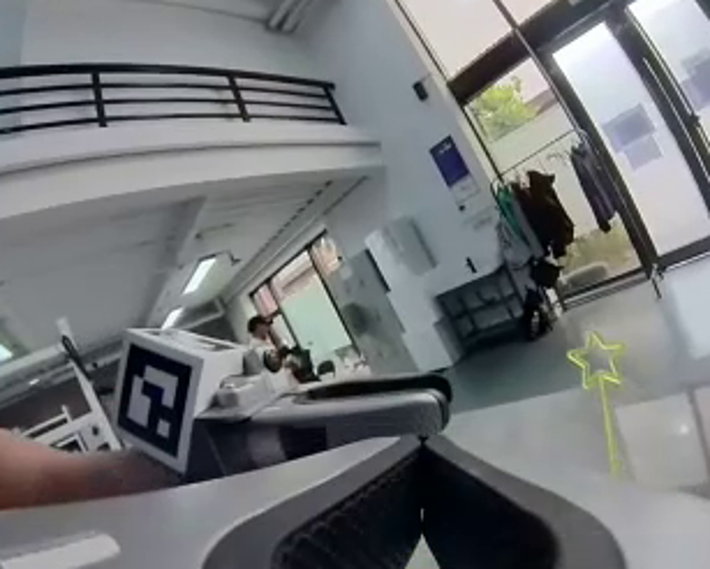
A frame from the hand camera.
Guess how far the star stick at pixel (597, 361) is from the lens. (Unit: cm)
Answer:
around 177.5 cm
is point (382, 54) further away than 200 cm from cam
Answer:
yes
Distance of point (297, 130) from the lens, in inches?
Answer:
around 120.9 in
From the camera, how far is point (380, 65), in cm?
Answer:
around 335.8 cm
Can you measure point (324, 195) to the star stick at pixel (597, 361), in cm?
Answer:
around 360.1 cm
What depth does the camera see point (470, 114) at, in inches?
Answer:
around 125.1 in
